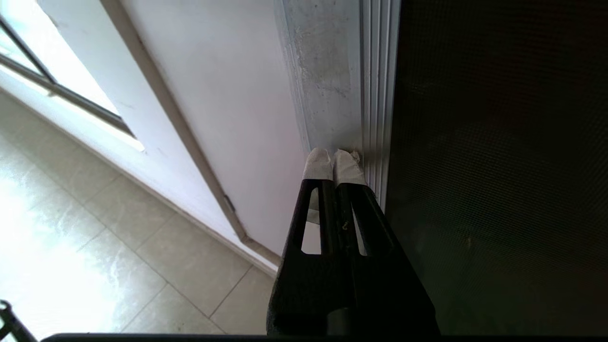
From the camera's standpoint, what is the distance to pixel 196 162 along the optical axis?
0.988 meters

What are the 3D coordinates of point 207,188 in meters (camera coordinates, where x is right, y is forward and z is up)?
(-0.345, 1.088, -0.059)

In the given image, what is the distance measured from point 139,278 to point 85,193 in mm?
860

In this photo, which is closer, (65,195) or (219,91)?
(219,91)

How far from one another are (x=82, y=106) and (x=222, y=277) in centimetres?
117.0

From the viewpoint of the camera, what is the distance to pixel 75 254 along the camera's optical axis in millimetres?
1681

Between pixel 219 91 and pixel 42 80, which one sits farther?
pixel 42 80

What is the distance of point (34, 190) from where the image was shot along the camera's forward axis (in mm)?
2091

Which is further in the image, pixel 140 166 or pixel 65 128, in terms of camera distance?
pixel 65 128

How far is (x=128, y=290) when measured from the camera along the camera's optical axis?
1483mm

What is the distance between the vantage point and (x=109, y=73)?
87.5 centimetres

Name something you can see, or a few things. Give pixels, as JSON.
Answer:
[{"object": "door", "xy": [498, 166]}]

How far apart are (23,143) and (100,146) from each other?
1.184 metres

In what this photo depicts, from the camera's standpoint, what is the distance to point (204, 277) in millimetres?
1455

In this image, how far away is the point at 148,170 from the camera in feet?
4.866

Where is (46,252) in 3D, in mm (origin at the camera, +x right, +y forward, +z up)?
(-1457, 1726, -457)

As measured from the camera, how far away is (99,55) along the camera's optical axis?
83.0cm

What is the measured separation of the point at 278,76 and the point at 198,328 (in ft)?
3.886
